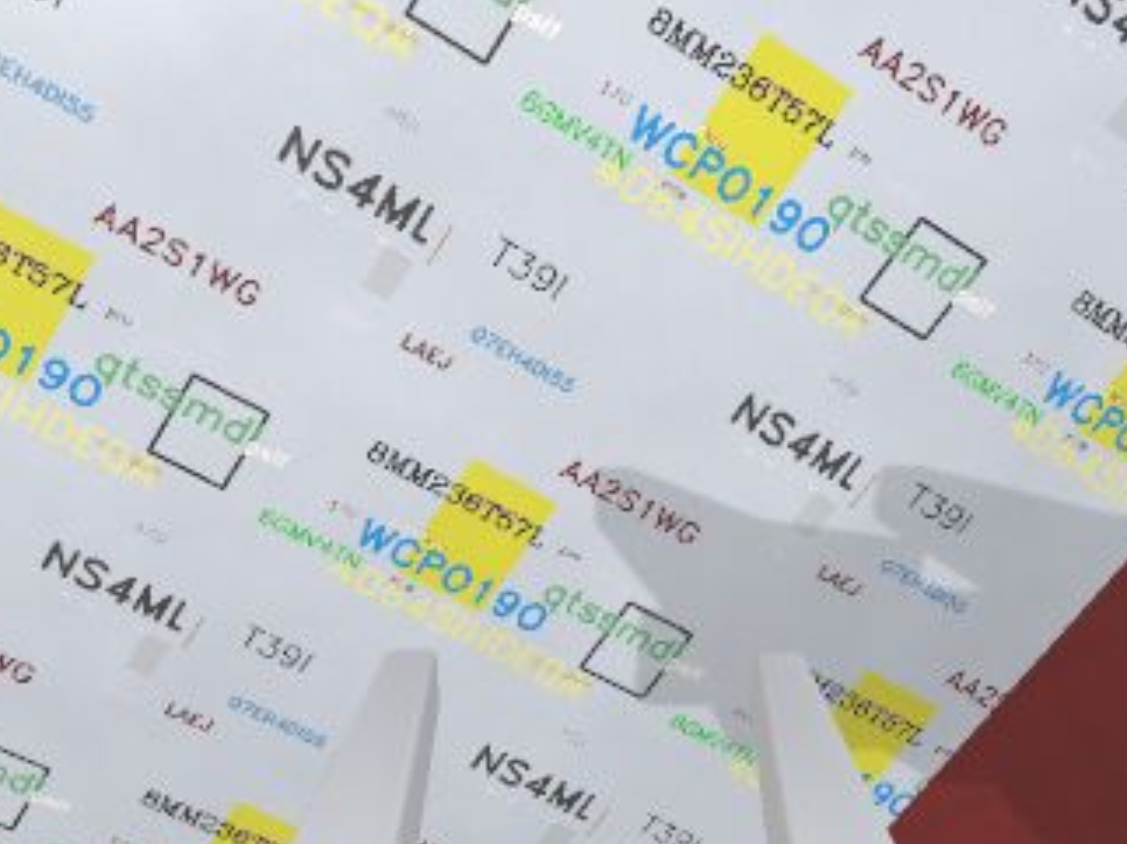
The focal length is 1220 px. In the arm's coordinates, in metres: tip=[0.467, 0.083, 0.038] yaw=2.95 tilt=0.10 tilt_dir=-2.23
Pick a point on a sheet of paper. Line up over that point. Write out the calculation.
Sheet of paper: pixel (586, 246)
Going straight down, the gripper lands at: (580, 441)
Gap right in the image ~ 0.000 m
Gap up in the image ~ 0.035 m
Image right, in the arm's axes = (cos(yaw), sin(yaw)) = (cos(2.95), sin(2.95)) = (-0.982, 0.190)
Image up, in the arm's axes = (-sin(yaw), cos(yaw)) = (-0.190, -0.982)
Move = gap right * image right + gap up * image up = 0.000 * (-0.982, 0.190) + 0.035 * (-0.190, -0.982) = (-0.007, -0.034) m
Target = tip + move = (0.467, 0.083) + (-0.007, -0.034) = (0.460, 0.049) m
Distance to move = sqrt((-0.007)**2 + (-0.034)**2) = 0.035 m
Lined up already (within 0.02 m)? 0.035 >= 0.02, so no
